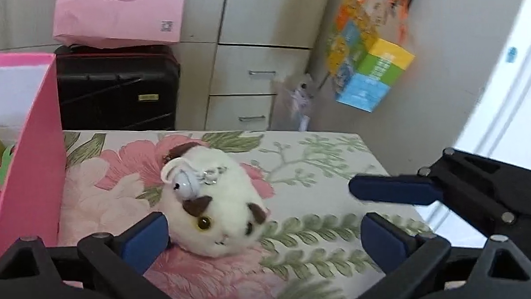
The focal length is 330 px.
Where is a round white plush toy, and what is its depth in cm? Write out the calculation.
Location: (212, 206)
Endpoints: (162, 190), (266, 217)
Apparent size = sqrt((266 - 162)^2 + (217 - 190)^2) = 107 px
True size: about 7.5 cm
Depth = focal length * true size / apparent size = 330 * 7.5 / 107 = 23.1 cm
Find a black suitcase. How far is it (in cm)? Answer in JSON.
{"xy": [126, 88], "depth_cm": 71.9}
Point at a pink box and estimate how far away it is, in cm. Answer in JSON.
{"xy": [3, 94], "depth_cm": 21.7}
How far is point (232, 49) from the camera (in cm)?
102.4
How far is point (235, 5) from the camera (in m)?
0.931
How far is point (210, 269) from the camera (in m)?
0.235
